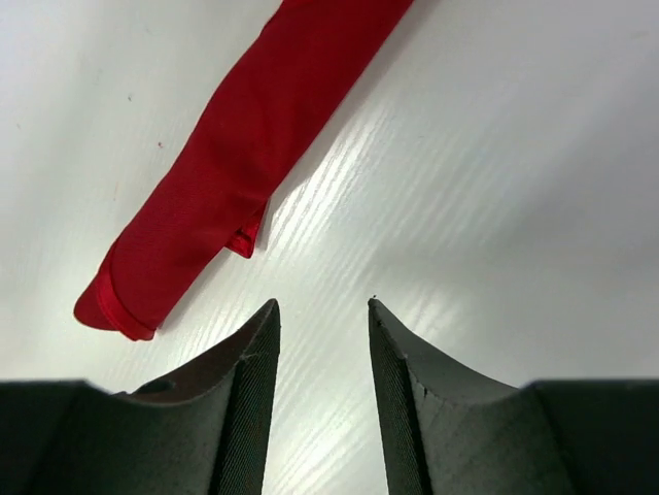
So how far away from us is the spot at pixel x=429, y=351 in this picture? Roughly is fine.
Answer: 10cm
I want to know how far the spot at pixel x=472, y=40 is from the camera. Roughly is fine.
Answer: 14cm
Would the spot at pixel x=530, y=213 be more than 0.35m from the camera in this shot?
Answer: No
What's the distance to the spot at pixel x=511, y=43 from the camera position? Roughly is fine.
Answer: 14cm
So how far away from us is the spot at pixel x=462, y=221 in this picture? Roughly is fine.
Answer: 16cm
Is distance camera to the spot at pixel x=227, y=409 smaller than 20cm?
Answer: Yes
